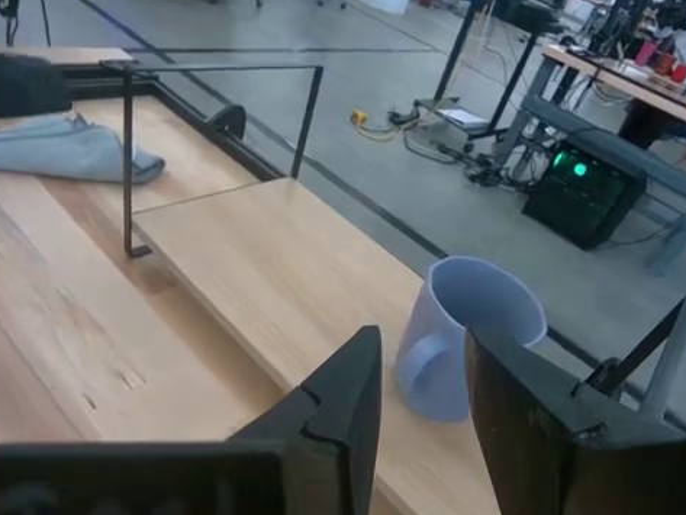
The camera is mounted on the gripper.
whats closer to the camera the surface at 424,222 or the shelf at 274,266
=> the shelf at 274,266
Tell me how far into the scene the surface at 570,134 sits, measured from the camera. I need it in meters.
=> about 2.55 meters
How far does the surface at 392,29 lie from the point of view of this shot? I need it in meters.
=> about 5.35 meters
